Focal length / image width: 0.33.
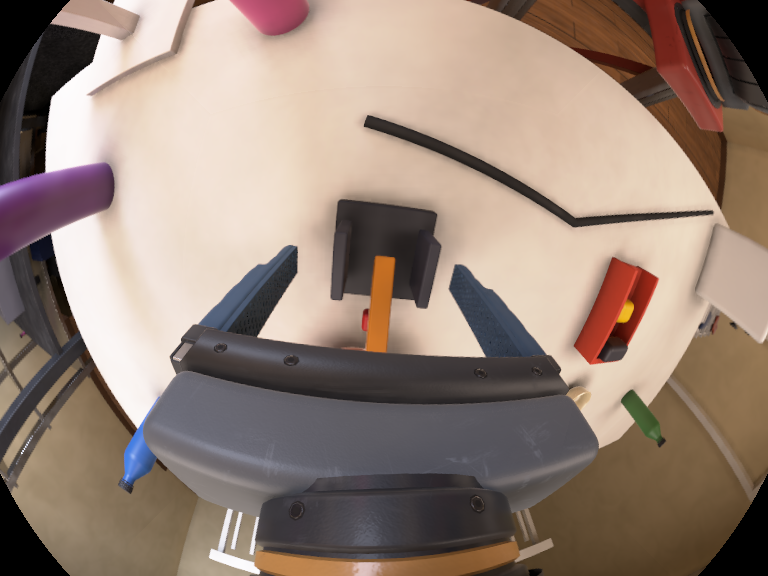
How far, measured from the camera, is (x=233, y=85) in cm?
16.5

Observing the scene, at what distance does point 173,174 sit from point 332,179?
18.7 centimetres

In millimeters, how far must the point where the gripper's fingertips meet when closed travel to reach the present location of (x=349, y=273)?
43

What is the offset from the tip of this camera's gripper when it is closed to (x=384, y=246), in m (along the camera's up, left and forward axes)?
(0.021, -0.007, 0.024)

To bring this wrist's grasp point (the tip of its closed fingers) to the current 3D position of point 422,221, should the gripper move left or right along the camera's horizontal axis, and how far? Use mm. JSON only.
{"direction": "right", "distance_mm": 41}

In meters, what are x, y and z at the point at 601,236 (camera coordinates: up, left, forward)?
(0.068, -0.288, 0.249)

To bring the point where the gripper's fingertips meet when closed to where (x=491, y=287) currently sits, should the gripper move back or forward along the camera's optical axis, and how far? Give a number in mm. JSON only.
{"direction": "forward", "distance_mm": 66}

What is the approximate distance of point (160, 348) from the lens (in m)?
0.297

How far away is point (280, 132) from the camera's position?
0.194 meters

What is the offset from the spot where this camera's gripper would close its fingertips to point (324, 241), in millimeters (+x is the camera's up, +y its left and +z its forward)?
(29, 51, 35)

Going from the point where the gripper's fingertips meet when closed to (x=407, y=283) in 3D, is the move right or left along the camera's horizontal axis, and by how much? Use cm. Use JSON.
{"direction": "right", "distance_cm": 2.9}

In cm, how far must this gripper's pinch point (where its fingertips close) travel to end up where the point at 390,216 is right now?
5.0

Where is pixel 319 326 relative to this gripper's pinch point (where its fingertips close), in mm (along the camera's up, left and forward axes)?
(-60, 67, 78)

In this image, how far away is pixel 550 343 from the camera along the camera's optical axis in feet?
1.051

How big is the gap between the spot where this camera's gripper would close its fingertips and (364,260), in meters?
0.033

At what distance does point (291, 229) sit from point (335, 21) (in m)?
0.218

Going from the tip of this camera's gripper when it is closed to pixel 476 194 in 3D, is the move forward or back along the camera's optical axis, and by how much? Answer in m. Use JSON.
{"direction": "forward", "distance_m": 0.021}

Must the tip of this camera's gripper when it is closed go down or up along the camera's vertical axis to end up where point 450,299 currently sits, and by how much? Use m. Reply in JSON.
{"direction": "down", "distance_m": 0.029}

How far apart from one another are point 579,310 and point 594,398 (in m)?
0.327

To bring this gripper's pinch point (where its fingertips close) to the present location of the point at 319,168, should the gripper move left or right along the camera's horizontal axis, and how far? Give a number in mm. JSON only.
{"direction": "left", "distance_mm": 52}
